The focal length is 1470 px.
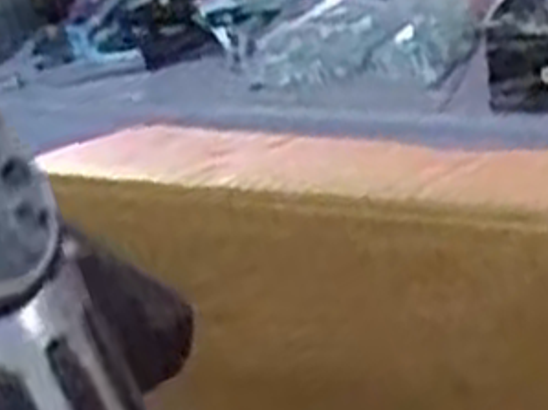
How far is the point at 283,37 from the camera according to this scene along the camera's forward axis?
4.106ft

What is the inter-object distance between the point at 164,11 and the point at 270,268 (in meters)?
0.66

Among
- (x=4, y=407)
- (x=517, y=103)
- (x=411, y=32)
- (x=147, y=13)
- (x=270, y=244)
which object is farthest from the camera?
(x=147, y=13)

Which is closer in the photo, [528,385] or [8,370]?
[8,370]

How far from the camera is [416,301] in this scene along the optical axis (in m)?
0.73

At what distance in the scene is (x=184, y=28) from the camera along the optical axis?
4.331 ft

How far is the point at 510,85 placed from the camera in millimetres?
1059

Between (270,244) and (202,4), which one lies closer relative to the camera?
(270,244)

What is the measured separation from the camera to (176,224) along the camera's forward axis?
0.73 m

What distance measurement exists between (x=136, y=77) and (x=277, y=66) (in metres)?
0.14

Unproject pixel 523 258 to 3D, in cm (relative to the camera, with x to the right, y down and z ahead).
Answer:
(11.8, 2.6, 69.5)

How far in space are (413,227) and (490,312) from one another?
0.198 feet

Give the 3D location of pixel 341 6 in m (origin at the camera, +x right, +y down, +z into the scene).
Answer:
(0.059, -0.173, 1.278)

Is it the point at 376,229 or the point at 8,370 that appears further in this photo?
the point at 376,229

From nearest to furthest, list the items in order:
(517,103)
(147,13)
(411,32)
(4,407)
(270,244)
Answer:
(4,407) → (270,244) → (517,103) → (411,32) → (147,13)

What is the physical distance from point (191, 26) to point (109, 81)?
0.10m

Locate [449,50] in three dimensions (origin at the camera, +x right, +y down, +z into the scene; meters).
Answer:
(0.142, -0.125, 1.186)

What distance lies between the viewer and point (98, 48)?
1295 mm

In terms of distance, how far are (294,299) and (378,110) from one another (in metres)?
0.41

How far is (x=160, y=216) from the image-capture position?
73.4cm

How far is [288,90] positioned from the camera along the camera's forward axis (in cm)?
119.3

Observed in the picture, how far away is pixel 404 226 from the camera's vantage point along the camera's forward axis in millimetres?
708

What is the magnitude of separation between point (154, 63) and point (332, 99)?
192mm
